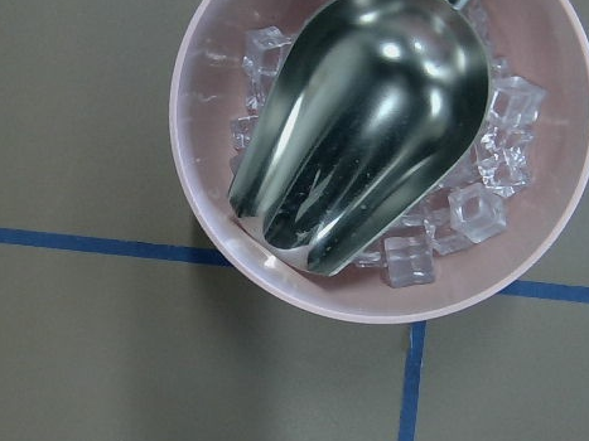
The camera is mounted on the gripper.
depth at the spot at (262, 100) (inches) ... 13.0
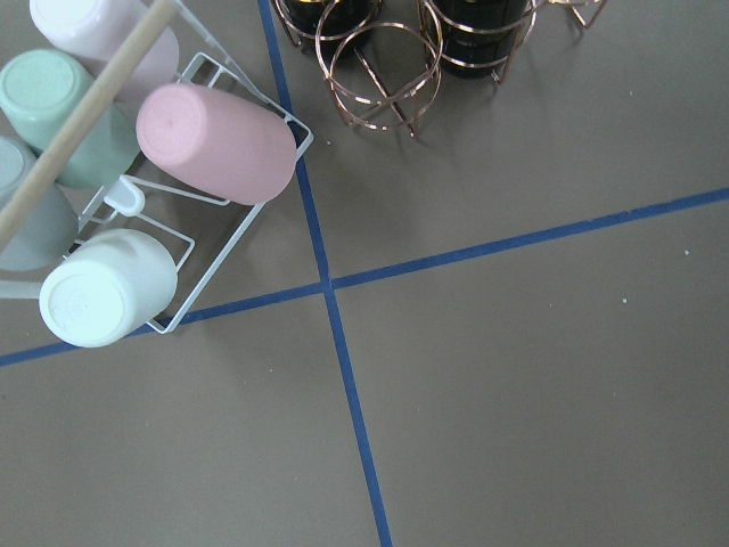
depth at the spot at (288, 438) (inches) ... 18.6
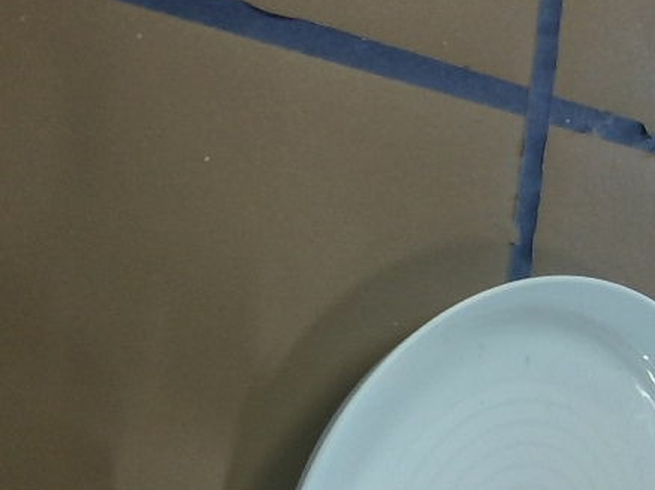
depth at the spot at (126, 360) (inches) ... 7.0
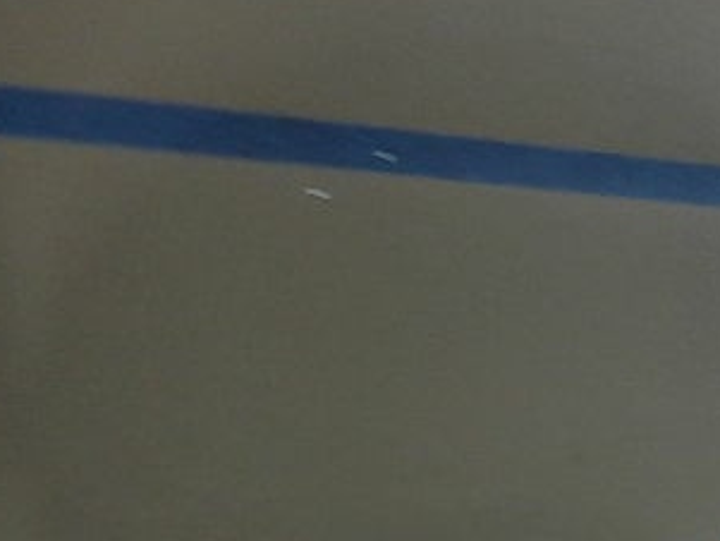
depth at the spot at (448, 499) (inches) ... 9.6
